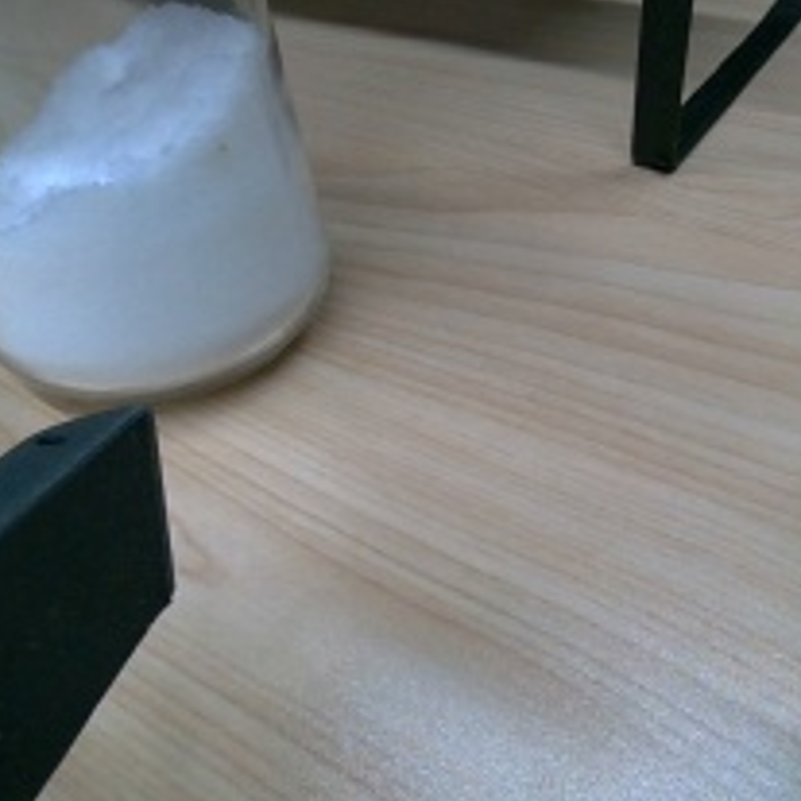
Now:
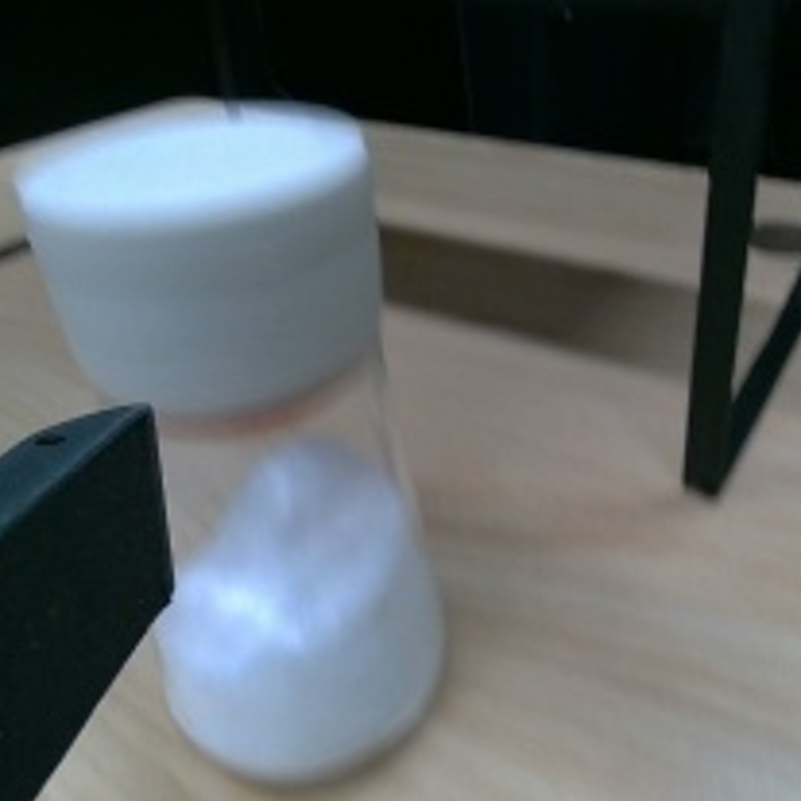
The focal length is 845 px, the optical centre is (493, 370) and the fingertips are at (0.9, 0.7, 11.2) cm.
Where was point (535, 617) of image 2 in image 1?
[447, 269]
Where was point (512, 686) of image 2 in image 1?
[410, 327]
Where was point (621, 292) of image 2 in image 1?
[575, 12]
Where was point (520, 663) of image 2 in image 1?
[422, 307]
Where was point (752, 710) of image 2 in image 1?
[697, 348]
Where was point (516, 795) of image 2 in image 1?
[401, 420]
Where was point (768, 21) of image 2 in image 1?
out of view
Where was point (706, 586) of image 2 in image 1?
[652, 245]
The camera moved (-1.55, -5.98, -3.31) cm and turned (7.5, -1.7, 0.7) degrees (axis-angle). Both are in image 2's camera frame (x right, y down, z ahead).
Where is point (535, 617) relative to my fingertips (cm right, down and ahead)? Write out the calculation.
Match in image 1: (447, 269)
Lens distortion: small
With the camera's turn undone = (447, 269) rotated by (-7.5, 1.7, -0.7) degrees = (472, 381)
Parallax in y = 381 - 617 = -236 px
Pixels from centre = 381 - 370 = 11 px
Depth = (focal length * move down - pixels from centre * move ahead) / parallax = (845 * (-5.98) - 11 * (-3.31)) / (-236) = (-5053.1 - (-36.41)) / (-236) = -5016.69 / (-236) = 21.3 cm
Right of the camera = (x - centre x) * depth / focal length = (535 - 493) * 21.3 / 845 = 1.1 cm
Down from the camera = (y - centre y) * depth / focal length = (617 - 370) * 21.3 / 845 = 6.2 cm
Offset = (right, down, depth) - fingertips = (1.1, 6.2, 21.3) - (0.9, 0.7, 11.2) = (0.2, 5.5, 10.1) cm
Between the fingers? no
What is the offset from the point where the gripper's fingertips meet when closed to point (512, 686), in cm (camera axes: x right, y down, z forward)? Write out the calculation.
Match in image 1: (410, 327)
Lens distortion: small
With the camera's turn undone = (410, 327) rotated by (-7.5, 1.7, -0.7) degrees = (435, 439)
Parallax in y = 439 - 686 = -247 px
Pixels from centre = 439 - 370 = 69 px
Depth = (focal length * move down - pixels from centre * move ahead) / parallax = (845 * (-5.98) - 69 * (-3.31)) / (-247) = (-5053.1 - (-228.39)) / (-247) = -4824.71 / (-247) = 19.5 cm
Right of the camera = (x - centre x) * depth / focal length = (512 - 493) * 19.5 / 845 = 0.4 cm
Down from the camera = (y - centre y) * depth / focal length = (686 - 370) * 19.5 / 845 = 7.3 cm
Offset = (right, down, depth) - fingertips = (0.4, 7.3, 19.5) - (0.9, 0.7, 11.2) = (-0.5, 6.6, 8.3) cm
Between the fingers? no
